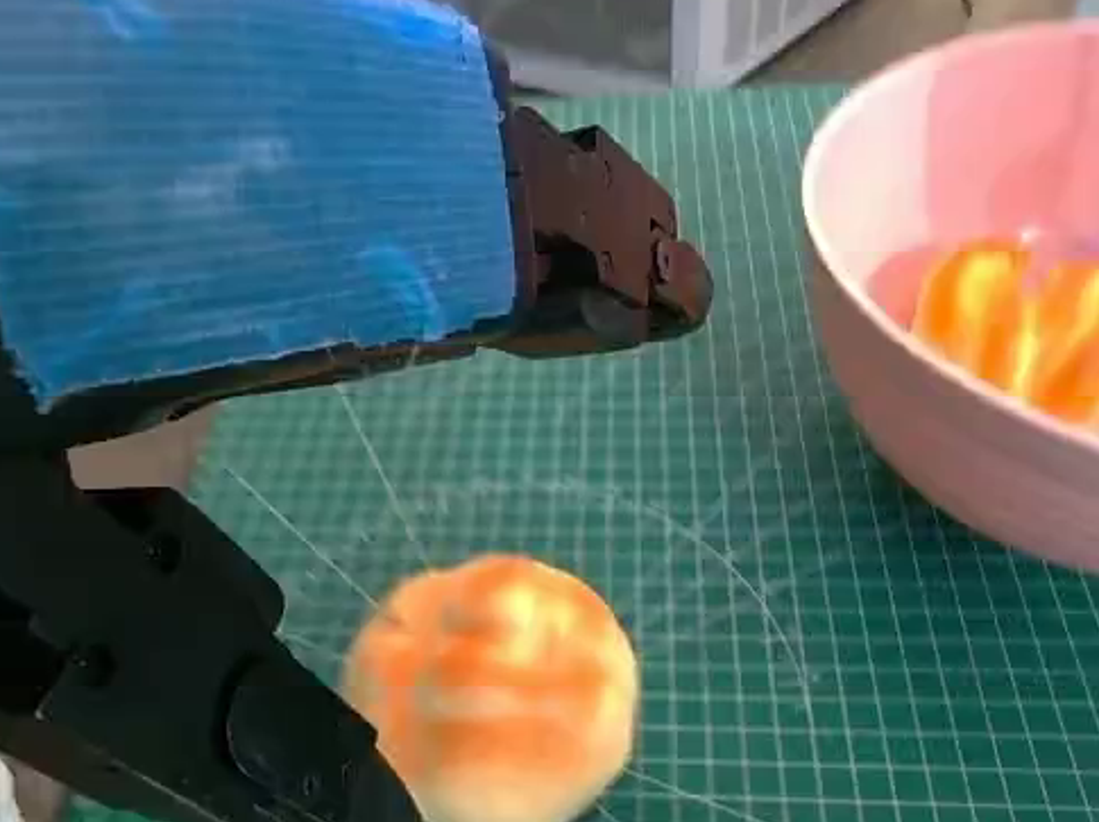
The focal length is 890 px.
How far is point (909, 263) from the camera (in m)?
0.314
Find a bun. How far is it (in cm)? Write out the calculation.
Pixel: (495, 698)
Edge pixels: (426, 571), (581, 814)
Size in the image = sqrt((581 - 426)^2 + (814 - 571)^2) = 288 px
Real size: about 7.3 cm
Distance from the camera = focal length * real size / size in the image = 890 * 7.3 / 288 = 22.6 cm
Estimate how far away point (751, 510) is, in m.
0.298
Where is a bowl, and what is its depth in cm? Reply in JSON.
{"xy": [1034, 503], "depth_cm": 20.1}
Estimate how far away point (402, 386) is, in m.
0.351
